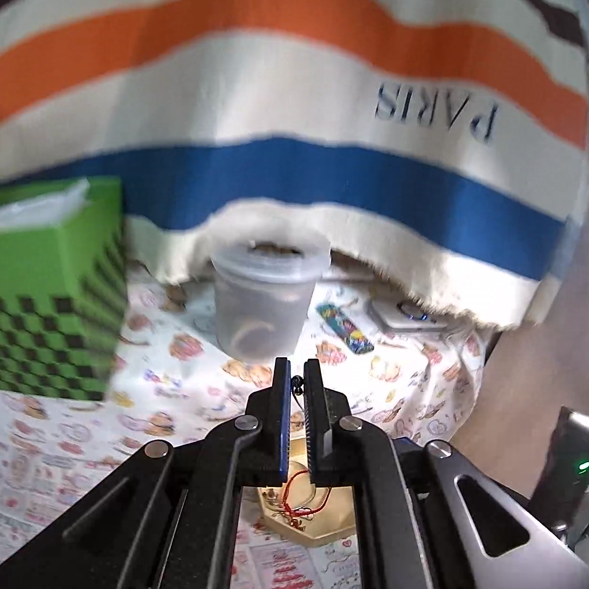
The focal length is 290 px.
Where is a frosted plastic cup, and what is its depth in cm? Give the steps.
Position in the image: (264, 298)
Endpoints: (214, 301), (313, 295)
Span in pixels = √((313 - 214)² + (301 - 295)²) = 99 px
Physical span ≈ 7.7 cm
Distance from the camera = focal length × physical span / span in pixels = 290 × 7.7 / 99 = 22.6 cm
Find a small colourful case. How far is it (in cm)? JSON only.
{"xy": [344, 328], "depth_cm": 29.1}
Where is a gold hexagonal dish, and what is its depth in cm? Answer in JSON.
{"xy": [301, 523], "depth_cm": 21.9}
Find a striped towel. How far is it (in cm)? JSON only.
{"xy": [294, 180], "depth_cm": 23.2}
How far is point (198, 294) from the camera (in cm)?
28.8
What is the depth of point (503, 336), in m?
0.293
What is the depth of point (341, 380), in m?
0.246
